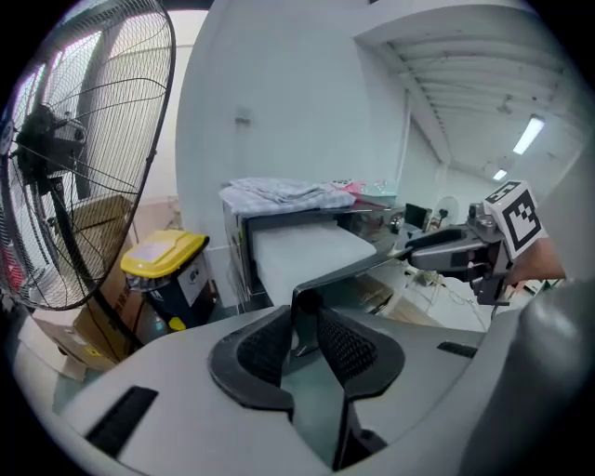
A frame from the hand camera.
Quick one: the spot at (186,269) or the spot at (293,188), which is farther out from the camera?
the spot at (186,269)
Which is at a greater distance from the camera, the spot at (361,161) or the spot at (251,134)?
the spot at (361,161)
Tell me the distance between the camera and the spot at (192,158). Say it as you would aloud.
sixty centimetres
How far does the spot at (225,292) lie from the point of view of this shot? Say it as you would aloud.
eighty-four centimetres
Please estimate how far the spot at (225,292) lies from the spot at (192,158). Say it as you would aloud.
eighty-four centimetres
Estimate the distance between the camera and the spot at (241,146). Say it as you would aloud.
seventy-two centimetres
What's the spatial distance between the spot at (241,146) and the spot at (186,269)? Say it as you would aloud.
seventy-three centimetres
